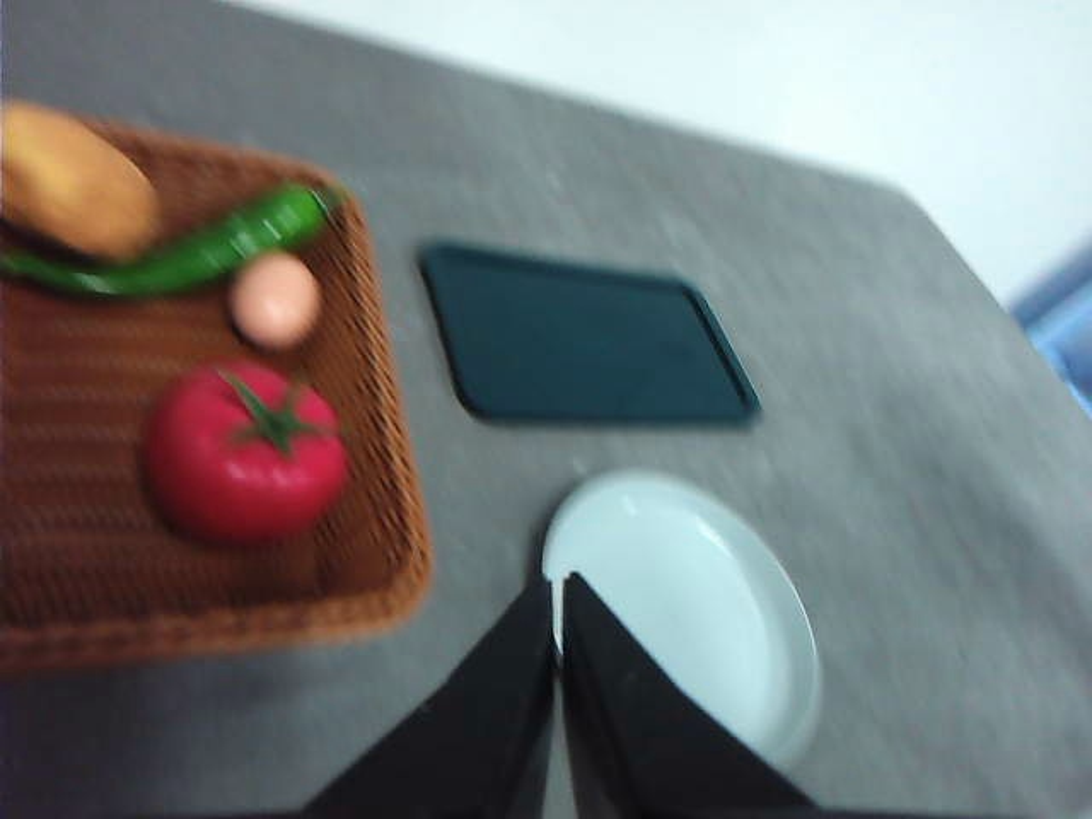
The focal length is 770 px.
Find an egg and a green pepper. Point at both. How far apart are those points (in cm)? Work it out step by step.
Egg: at (275, 299), depth: about 40.8 cm
Green pepper: at (197, 255), depth: about 41.2 cm
Gap in the image plane: about 4.9 cm
Depth gap = 41.2 - 40.8 = 0.4 cm
Total distance = sqrt(gap in the image plane^2 + depth gap^2) = sqrt(4.9^2 + 0.4^2) = 4.9 cm
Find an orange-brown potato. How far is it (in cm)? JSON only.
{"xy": [74, 180], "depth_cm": 34.4}
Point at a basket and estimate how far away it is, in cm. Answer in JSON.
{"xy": [384, 429], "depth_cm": 37.1}
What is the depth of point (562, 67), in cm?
80.8
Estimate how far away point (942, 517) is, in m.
0.676
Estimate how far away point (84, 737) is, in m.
0.296
